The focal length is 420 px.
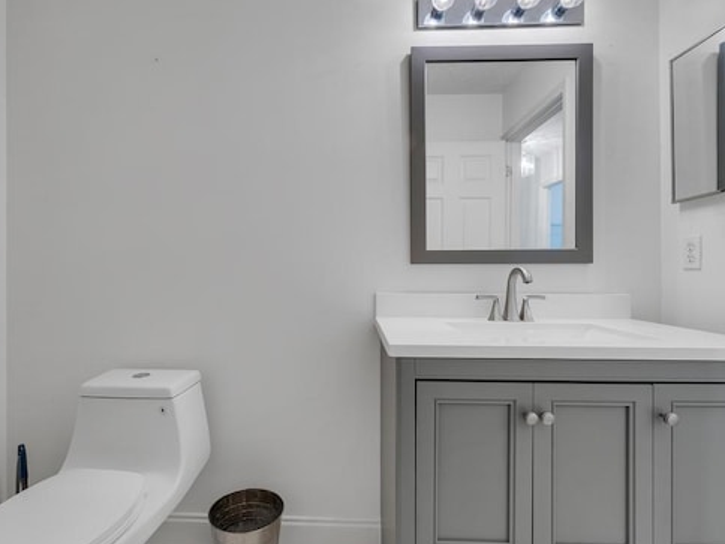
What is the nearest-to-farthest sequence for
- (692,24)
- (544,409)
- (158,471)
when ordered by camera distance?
(544,409) → (158,471) → (692,24)

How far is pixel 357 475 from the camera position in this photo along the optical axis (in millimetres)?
1522

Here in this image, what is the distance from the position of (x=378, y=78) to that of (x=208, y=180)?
2.38 ft

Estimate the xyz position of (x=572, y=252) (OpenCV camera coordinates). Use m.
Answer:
(0.74, -0.07, 1.56)

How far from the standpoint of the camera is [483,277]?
5.12 ft

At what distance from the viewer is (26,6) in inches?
58.9

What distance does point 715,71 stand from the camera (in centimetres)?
136

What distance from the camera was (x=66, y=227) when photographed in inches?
58.7

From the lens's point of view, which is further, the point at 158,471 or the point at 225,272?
the point at 225,272

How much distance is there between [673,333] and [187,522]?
5.67 feet

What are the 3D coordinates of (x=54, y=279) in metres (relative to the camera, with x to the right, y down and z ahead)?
(-1.17, 0.03, 1.49)

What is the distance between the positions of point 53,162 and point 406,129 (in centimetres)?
133

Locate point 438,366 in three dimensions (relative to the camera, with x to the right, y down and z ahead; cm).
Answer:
(18, 23, 101)

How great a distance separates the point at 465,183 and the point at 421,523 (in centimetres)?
109

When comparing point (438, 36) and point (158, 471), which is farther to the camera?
point (438, 36)

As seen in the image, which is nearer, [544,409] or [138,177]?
[544,409]

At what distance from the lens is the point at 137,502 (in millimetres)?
1028

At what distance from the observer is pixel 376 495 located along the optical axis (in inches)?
59.9

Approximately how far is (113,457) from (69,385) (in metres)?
0.46

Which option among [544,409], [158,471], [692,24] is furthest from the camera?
[692,24]

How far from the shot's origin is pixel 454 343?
1.00 m

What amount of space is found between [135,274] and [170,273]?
13cm

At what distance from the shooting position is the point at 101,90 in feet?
4.93
